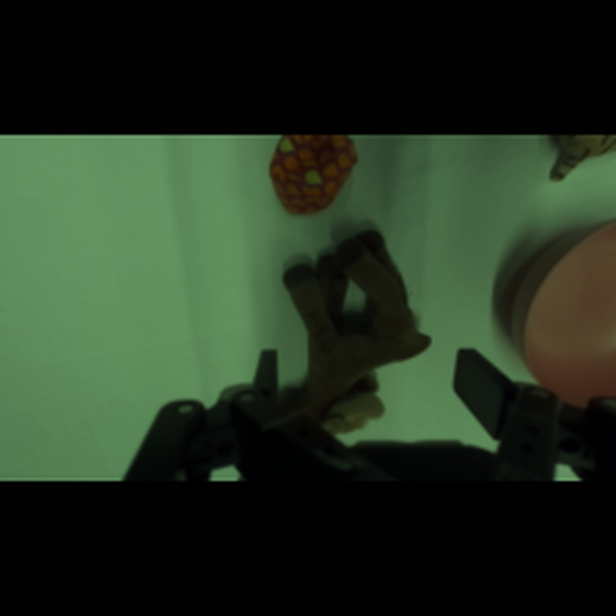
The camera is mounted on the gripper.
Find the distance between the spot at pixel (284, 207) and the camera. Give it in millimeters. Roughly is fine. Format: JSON {"value_mm": 312}
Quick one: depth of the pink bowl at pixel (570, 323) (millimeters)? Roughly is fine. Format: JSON {"value_mm": 327}
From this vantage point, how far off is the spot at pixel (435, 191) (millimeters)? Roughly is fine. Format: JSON {"value_mm": 303}
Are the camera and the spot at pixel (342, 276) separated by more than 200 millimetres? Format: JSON {"value": true}
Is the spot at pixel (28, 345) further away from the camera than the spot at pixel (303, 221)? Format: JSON {"value": true}
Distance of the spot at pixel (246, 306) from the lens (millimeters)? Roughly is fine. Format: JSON {"value_mm": 345}
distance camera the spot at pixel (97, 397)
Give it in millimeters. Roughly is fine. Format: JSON {"value_mm": 389}
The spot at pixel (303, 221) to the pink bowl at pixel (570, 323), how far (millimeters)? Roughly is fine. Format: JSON {"value_mm": 280}
